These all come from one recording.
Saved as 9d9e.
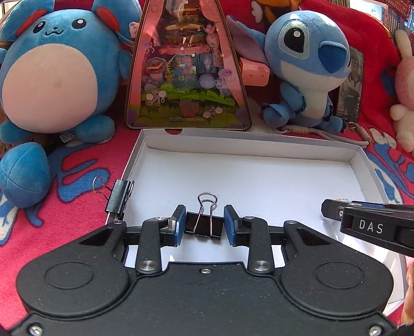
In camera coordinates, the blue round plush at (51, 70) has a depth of 147 millimeters.
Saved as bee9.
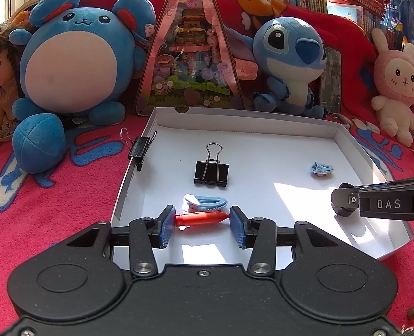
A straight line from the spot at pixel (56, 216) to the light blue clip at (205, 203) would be 151 millimeters long.
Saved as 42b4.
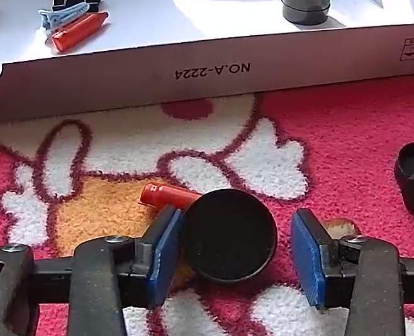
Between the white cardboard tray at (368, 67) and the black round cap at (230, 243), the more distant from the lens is the white cardboard tray.
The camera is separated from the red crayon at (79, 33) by 270 millimeters.
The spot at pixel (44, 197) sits 186 millimeters from the camera.
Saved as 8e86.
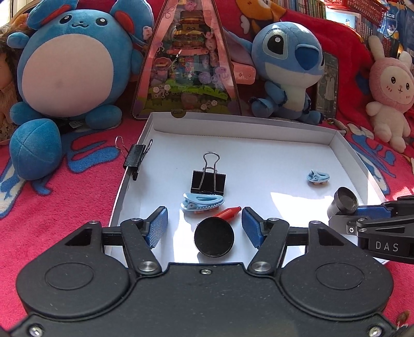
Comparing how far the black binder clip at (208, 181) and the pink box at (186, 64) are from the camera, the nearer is the black binder clip.
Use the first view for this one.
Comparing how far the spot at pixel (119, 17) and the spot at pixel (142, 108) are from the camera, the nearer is the spot at pixel (119, 17).
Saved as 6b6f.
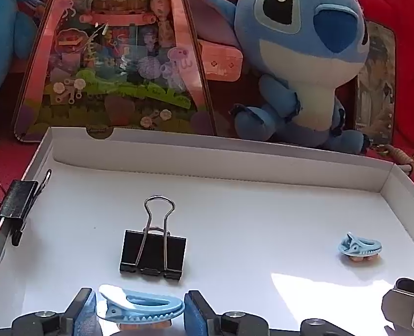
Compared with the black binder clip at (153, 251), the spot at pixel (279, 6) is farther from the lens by 110 millimeters.
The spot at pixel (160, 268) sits 183 millimeters from the camera.
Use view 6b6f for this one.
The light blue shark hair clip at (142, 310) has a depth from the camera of 143 millimeters.
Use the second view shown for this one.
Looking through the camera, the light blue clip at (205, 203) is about 171 millimeters away.
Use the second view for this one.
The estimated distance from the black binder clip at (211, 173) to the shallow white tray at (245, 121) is 113 millimeters.
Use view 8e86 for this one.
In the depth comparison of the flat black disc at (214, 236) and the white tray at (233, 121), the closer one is the flat black disc.
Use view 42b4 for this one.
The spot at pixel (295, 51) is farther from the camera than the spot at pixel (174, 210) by 80 millimeters.
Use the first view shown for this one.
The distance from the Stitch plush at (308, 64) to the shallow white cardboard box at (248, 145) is 130 millimeters.
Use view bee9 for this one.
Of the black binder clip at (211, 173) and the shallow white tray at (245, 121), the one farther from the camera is the shallow white tray.
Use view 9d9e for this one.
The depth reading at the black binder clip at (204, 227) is 158 millimeters.
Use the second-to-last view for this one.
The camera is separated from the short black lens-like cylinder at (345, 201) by 167 millimeters.
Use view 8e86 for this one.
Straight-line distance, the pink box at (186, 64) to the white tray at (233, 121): 114 millimeters.
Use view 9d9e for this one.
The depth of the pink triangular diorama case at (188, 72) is 224 millimeters.
